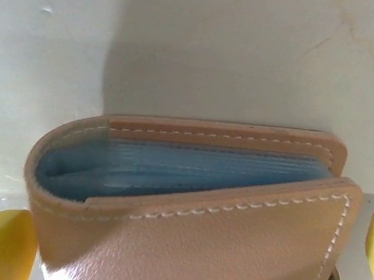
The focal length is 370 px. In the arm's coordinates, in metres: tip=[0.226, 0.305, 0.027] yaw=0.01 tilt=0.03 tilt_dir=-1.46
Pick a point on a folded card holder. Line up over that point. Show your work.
Folded card holder: at (179, 192)
Spot straight below the gripper: (201, 230)
Offset right in the image ≈ -0.005 m
Offset up in the image ≈ 0.018 m
Image right, in the arm's axes = (cos(yaw), sin(yaw)) = (cos(0.01), sin(0.01)) = (1.000, 0.010)
Image up, in the arm's axes = (-sin(yaw), cos(yaw)) = (-0.010, 1.000)
Move = offset right × image right + offset up × image up = -0.005 × (1.000, 0.010) + 0.018 × (-0.010, 1.000) = (-0.005, 0.018) m
Target = tip + move = (0.226, 0.305) + (-0.005, 0.018) = (0.221, 0.323) m
Distance to move = √((-0.005)² + 0.018²) = 0.019 m
Lined up before the move (within 0.02 m)? 0.019 < 0.02, so yes
